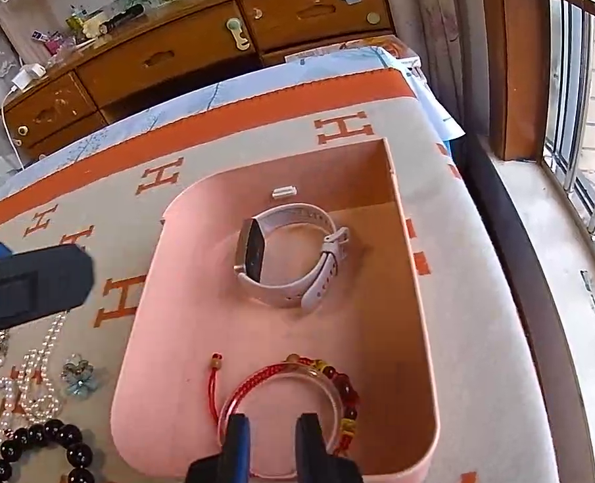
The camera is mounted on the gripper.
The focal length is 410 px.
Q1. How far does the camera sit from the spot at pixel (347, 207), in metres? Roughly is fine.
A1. Approximately 0.25 metres.

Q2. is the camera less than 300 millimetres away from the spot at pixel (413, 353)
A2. yes

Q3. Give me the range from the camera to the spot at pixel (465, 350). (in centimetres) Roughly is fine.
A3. It's about 17 centimetres away.

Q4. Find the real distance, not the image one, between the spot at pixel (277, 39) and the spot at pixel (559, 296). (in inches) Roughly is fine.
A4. Roughly 32 inches.

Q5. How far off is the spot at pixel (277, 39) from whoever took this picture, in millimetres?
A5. It's roughly 913 millimetres from the lens.

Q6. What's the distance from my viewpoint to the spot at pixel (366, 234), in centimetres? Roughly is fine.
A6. The spot at pixel (366, 234) sits about 24 centimetres away.

